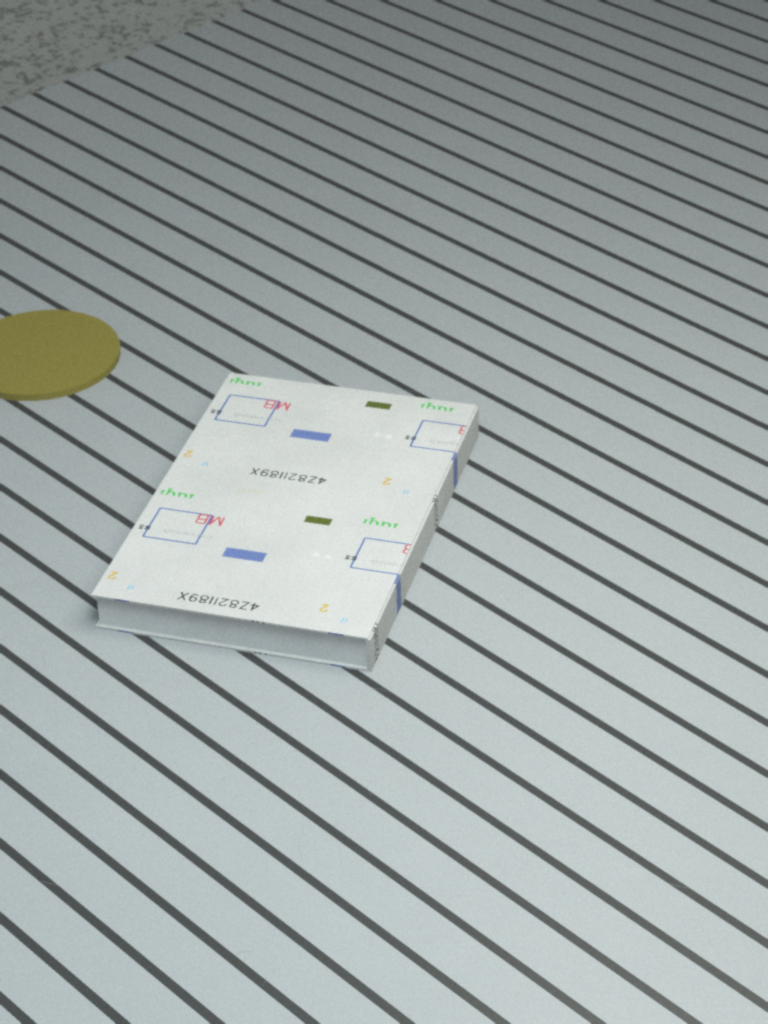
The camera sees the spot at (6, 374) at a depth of 1277 mm.
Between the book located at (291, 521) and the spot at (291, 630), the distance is 77 mm.
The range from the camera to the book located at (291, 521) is 1136 mm.
